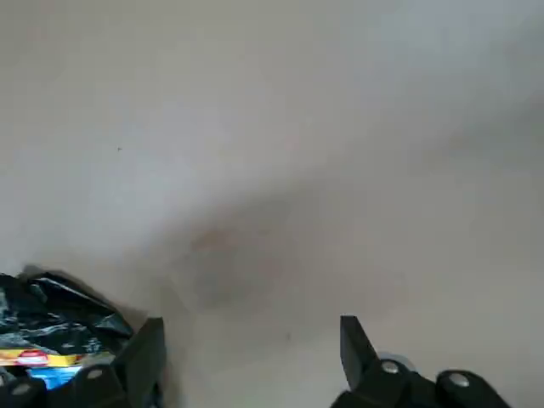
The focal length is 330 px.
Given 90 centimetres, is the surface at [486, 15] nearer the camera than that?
Yes

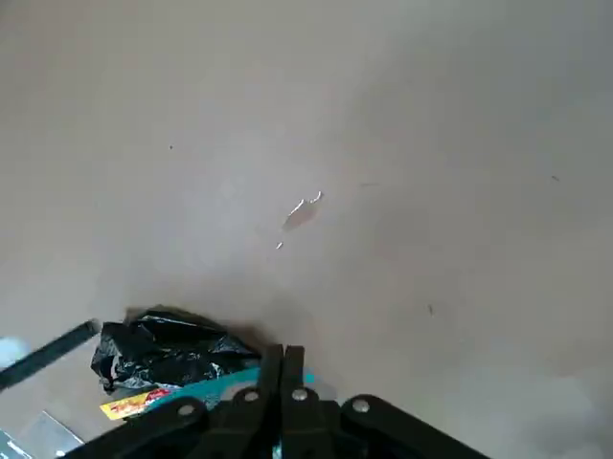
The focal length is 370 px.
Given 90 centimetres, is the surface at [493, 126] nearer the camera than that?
Yes

